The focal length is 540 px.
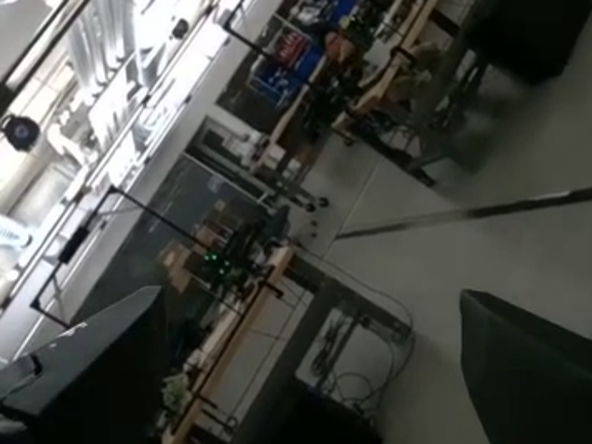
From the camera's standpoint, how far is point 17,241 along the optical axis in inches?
178.72

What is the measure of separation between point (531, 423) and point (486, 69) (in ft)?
13.095

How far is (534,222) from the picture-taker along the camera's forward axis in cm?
261.6

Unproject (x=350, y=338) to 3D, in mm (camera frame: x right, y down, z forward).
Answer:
(322, 702, 3272)

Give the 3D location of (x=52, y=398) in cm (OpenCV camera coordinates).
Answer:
(-2.8, 2.0, 6.1)

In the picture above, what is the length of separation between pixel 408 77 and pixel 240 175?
170.7 cm

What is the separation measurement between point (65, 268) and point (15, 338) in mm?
895

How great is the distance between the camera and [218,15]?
4736mm

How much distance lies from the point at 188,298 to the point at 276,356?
3.223 ft

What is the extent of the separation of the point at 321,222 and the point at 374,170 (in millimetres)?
751

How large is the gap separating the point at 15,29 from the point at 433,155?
2812 millimetres

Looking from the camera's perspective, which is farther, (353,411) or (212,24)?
(212,24)

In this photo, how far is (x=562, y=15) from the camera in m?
3.212

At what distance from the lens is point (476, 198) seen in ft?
10.705

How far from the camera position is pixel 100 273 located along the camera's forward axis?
4.174m

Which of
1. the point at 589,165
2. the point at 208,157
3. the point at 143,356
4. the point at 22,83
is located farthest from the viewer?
the point at 208,157

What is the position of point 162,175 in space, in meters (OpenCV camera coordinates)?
(-1.159, -0.402, 4.607)

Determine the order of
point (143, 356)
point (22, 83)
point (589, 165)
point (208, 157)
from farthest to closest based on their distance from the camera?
point (208, 157)
point (22, 83)
point (589, 165)
point (143, 356)

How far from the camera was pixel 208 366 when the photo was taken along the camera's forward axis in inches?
118.05

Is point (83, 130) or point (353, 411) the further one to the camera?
point (83, 130)

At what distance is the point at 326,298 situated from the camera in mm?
3067

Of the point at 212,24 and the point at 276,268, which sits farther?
the point at 212,24

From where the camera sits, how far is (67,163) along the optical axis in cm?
468.2
